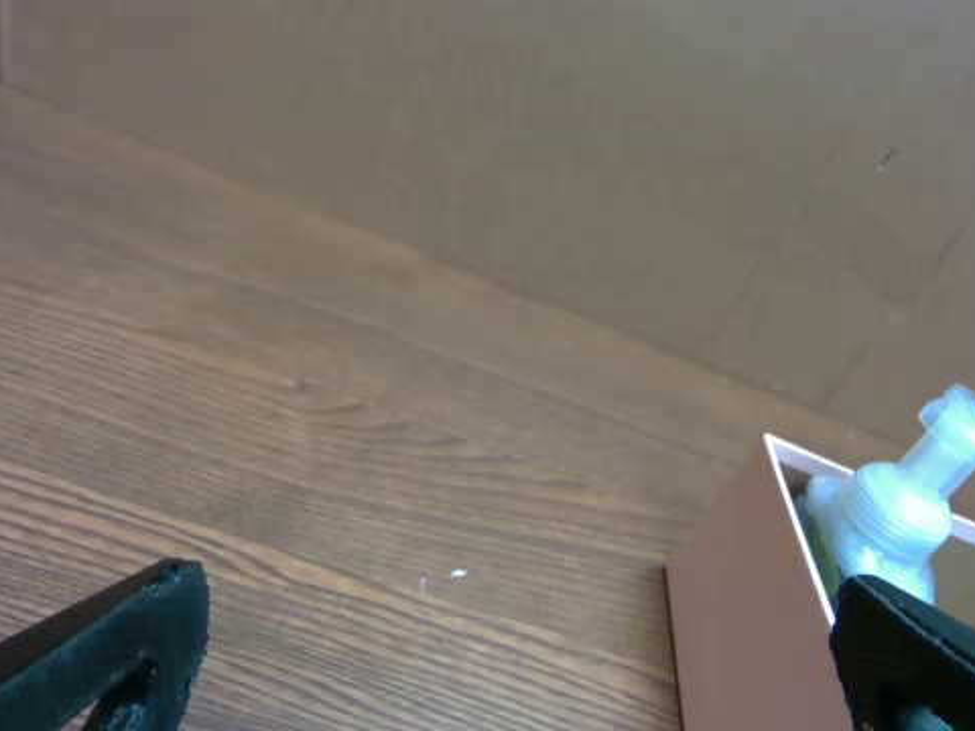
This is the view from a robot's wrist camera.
### Sideways move to line up with the bottle, please.
A) right: 15.1 cm
B) left: 15.1 cm
A) right: 15.1 cm

### Ignoring left-right and up-down, how far ahead of the fingers along the gripper's pointing direction is the bottle?
A) 20.7 cm
B) 14.8 cm
C) 10.5 cm
B) 14.8 cm

